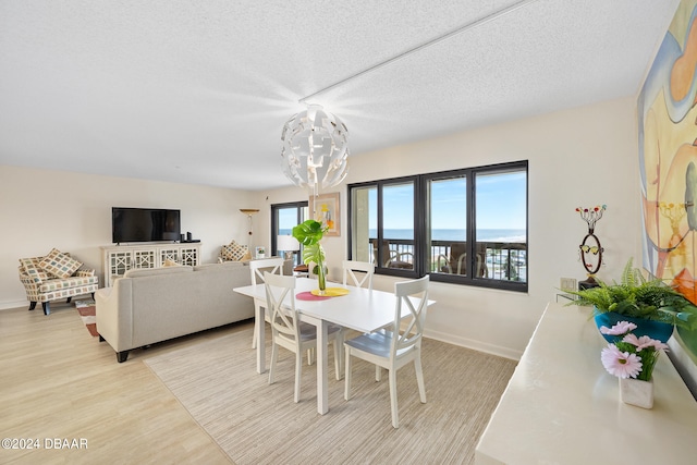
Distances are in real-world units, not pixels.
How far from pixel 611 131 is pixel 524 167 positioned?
26.9 inches

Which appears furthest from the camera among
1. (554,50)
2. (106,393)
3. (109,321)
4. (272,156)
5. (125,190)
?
(125,190)

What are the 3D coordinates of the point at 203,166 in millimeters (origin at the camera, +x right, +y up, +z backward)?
(-2439, 1114, -4668)

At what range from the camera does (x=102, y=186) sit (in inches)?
217

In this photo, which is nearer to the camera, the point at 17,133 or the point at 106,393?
the point at 106,393

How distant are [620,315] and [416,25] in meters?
1.62

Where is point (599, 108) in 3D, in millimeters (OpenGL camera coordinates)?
(2171, 1074, -2406)

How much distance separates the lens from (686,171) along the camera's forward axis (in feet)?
3.63

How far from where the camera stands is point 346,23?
4.83ft

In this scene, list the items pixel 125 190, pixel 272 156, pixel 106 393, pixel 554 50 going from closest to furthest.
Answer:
1. pixel 554 50
2. pixel 106 393
3. pixel 272 156
4. pixel 125 190

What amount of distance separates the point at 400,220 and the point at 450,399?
88.2 inches

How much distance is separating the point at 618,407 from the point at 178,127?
148 inches

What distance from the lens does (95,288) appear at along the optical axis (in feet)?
16.2

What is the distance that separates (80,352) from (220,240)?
430 cm

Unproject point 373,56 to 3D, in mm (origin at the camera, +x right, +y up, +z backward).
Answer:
(155, 1113, -1756)

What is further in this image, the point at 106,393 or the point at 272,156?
the point at 272,156

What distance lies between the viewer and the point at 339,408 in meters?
2.08

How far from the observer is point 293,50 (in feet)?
5.52

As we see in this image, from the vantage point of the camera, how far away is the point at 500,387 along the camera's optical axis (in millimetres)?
2352

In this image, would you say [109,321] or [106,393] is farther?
[109,321]

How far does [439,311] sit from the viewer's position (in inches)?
132

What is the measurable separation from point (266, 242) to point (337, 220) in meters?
3.43

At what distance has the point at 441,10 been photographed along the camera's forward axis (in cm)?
139
